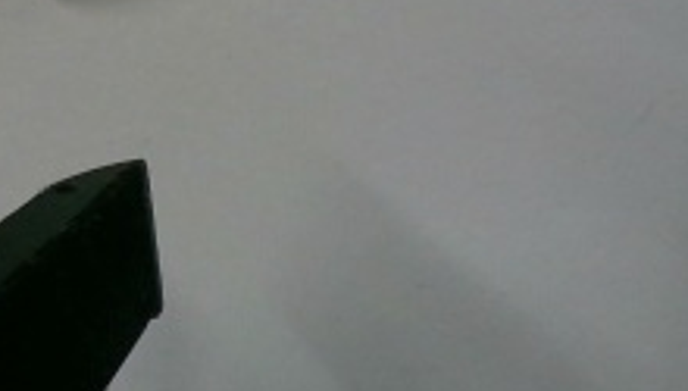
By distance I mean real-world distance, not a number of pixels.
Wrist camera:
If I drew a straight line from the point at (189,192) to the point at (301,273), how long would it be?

about 3.3 centimeters

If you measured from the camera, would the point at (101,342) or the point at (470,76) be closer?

the point at (101,342)

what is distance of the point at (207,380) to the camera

about 12.2 centimeters

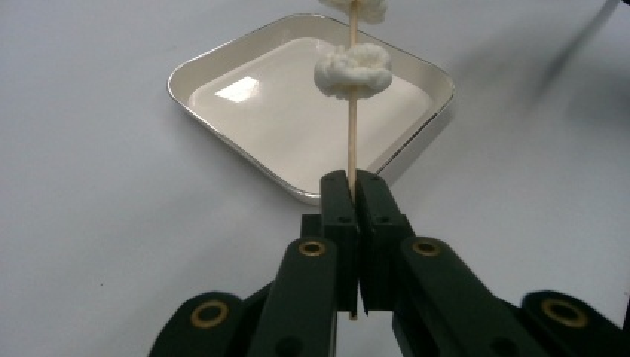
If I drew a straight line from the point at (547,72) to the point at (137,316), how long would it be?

about 33.7 centimeters

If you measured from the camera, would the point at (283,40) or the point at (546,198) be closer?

the point at (546,198)

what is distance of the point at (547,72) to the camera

about 27.0 centimeters

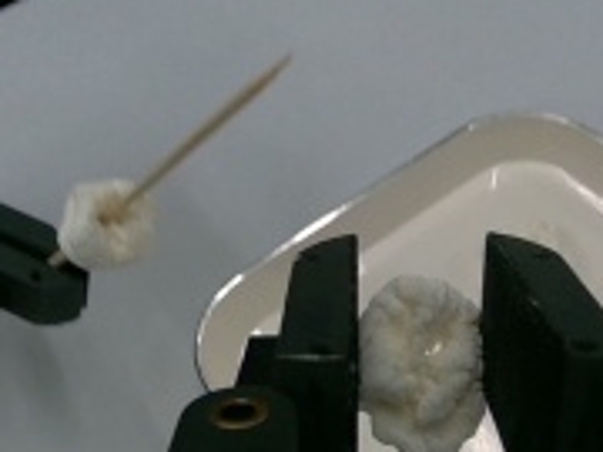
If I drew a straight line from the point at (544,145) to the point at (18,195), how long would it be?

about 23.9 centimeters

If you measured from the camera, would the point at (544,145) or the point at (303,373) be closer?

the point at (303,373)

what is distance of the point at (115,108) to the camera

about 38.0 centimeters

